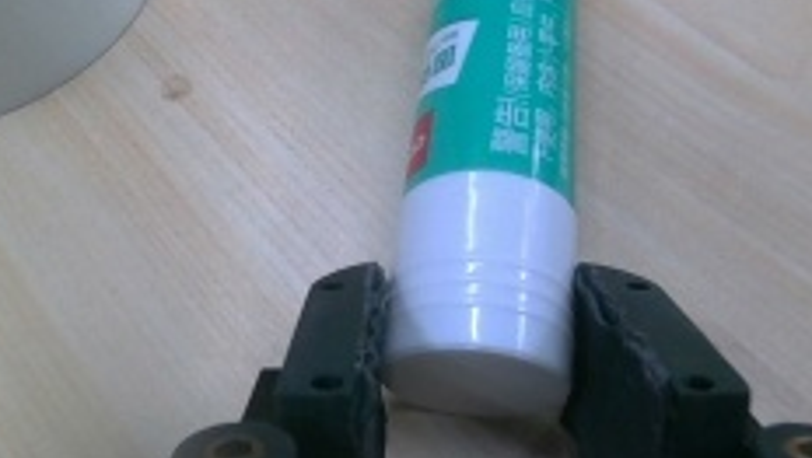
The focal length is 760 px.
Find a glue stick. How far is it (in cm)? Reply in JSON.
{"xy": [477, 358], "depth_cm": 8.6}
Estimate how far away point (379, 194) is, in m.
0.13
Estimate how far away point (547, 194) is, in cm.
9.5
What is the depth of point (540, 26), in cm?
10.7
